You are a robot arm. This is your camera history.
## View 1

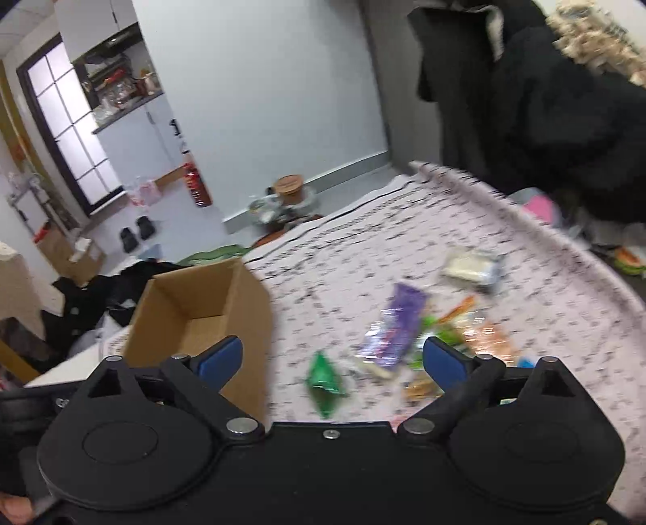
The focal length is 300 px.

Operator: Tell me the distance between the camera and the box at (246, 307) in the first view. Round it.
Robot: Somewhere near 32 centimetres.
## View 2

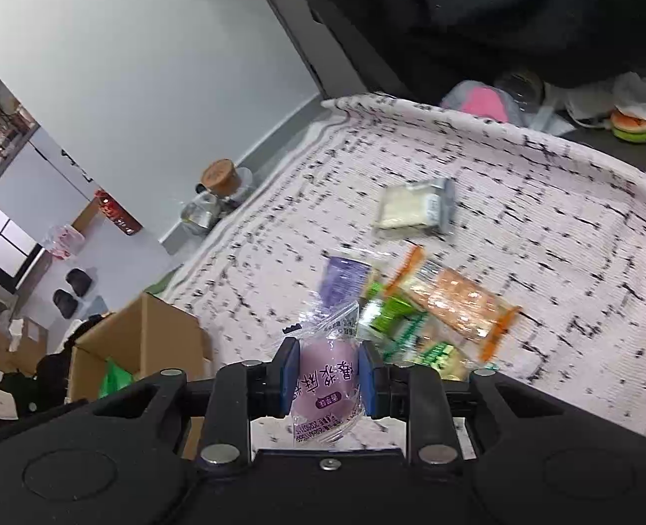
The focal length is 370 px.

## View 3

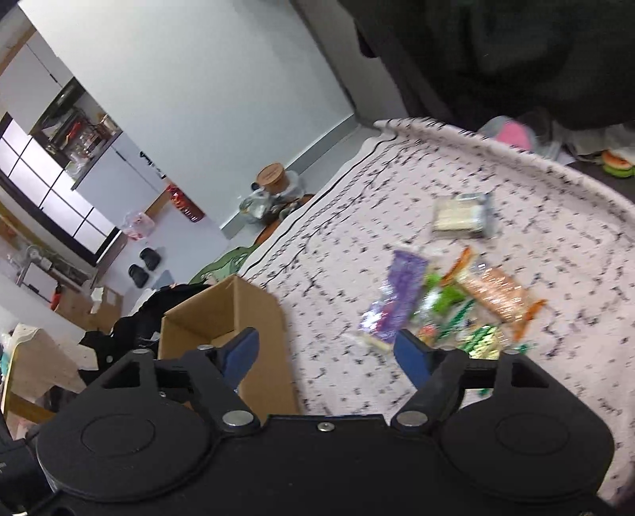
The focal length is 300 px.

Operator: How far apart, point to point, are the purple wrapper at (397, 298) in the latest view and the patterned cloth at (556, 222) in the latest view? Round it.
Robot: The distance is about 21 centimetres.
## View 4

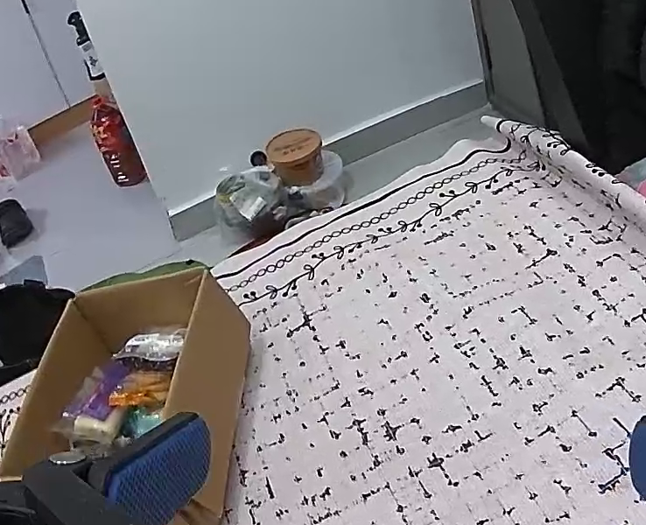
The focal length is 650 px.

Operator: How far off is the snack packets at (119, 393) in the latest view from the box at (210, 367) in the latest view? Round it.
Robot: I'd say 9 centimetres.
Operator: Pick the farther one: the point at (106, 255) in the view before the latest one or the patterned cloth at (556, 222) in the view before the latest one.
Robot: The point at (106, 255) in the view before the latest one is deeper.
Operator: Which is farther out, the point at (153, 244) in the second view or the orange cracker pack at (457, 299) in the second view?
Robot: The point at (153, 244) in the second view is the more distant one.
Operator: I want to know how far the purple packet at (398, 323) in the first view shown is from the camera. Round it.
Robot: The depth is 31 centimetres.
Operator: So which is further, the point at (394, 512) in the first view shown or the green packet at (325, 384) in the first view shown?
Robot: The green packet at (325, 384) in the first view shown is the more distant one.
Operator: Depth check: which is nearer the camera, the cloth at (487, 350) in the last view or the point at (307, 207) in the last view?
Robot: The cloth at (487, 350) in the last view is closer.
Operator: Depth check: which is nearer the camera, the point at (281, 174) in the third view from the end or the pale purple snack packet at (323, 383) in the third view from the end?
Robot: The pale purple snack packet at (323, 383) in the third view from the end is closer to the camera.
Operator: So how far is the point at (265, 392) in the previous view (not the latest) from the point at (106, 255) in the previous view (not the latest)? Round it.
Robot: About 314 centimetres, straight-line.
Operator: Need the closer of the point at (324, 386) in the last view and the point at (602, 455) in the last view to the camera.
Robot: Going with the point at (602, 455) in the last view.
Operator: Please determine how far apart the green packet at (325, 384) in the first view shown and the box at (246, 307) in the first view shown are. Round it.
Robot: The distance is about 12 centimetres.
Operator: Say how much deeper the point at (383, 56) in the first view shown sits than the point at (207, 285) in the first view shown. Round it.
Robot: 74 centimetres, approximately.
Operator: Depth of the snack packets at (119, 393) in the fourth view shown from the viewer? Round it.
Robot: It's about 53 centimetres away.
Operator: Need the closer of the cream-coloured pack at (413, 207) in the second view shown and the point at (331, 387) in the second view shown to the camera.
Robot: Pretty sure it's the point at (331, 387) in the second view shown.
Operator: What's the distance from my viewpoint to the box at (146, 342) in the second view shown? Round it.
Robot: I'd say 31 centimetres.
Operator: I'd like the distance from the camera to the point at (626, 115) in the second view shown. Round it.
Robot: Somewhere near 29 centimetres.
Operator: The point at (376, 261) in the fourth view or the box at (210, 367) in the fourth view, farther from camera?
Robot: The point at (376, 261) in the fourth view is more distant.
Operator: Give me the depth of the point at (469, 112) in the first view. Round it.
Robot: 35 centimetres or so.
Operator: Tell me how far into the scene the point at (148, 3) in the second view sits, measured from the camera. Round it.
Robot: Roughly 93 centimetres from the viewpoint.
